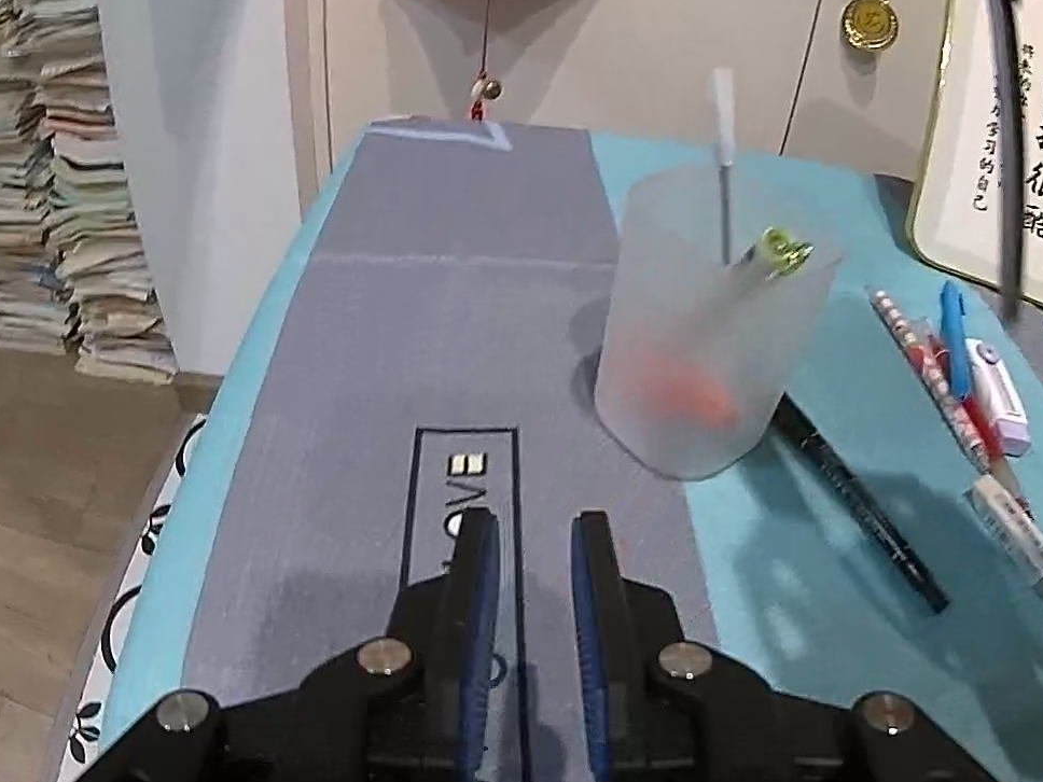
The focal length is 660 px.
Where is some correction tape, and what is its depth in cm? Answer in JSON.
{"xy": [999, 394], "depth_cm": 27.9}
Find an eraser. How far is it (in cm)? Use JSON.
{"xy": [1015, 524], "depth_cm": 22.3}
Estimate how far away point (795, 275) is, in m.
0.18
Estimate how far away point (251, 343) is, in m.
0.27
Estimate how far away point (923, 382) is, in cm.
30.2
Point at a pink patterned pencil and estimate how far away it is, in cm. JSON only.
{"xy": [934, 373], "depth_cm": 29.5}
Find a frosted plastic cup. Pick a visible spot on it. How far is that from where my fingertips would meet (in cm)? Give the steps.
Where the fingertips would meet: pixel (542, 536), depth ≈ 13.1 cm
Frosted plastic cup: pixel (713, 351), depth ≈ 20.2 cm
Ahead = object depth − fingertip depth = 20.2 − 13.1 = 7.1 cm
Right of the fingertips ≈ 5.3 cm
Down from the fingertips ≈ -3.9 cm
Total distance = √(ahead² + right² + down²) = √(7.1² + 5.3² + (-3.9)²) = 9.7 cm
